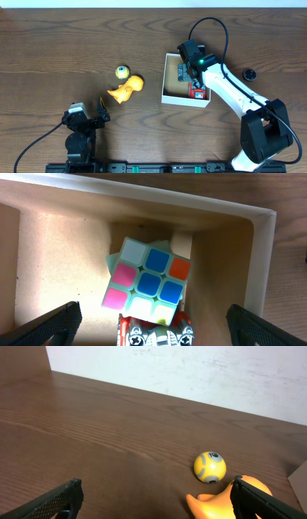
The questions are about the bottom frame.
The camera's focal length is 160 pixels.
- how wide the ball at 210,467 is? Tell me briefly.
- The ball at 210,467: about 56 mm.
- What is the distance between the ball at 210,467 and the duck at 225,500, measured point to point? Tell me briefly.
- Roughly 67 mm in a straight line.
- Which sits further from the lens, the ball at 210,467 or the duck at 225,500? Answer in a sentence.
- I'd go with the ball.
